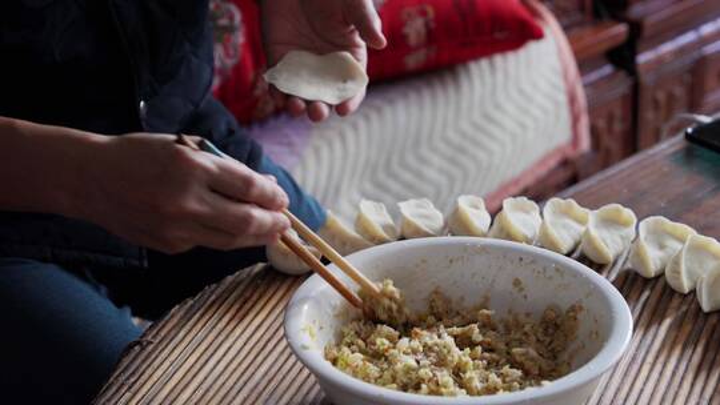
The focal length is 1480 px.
I'd like the real length of the dumpling wrapper at pixel (319, 76), please. Use a full sentence. -> Based on the photo, the length of the dumpling wrapper at pixel (319, 76) is estimated at 0.10 metres.
What's the camera's distance to the dumpling wrapper at pixel (319, 76)? Use a full sentence. -> The camera is separated from the dumpling wrapper at pixel (319, 76) by 1.41 metres.
The wooden chopsticks at pixel (311, 240) — depth? Use a full sentence. -> The camera sees the wooden chopsticks at pixel (311, 240) at a depth of 1.16 metres.
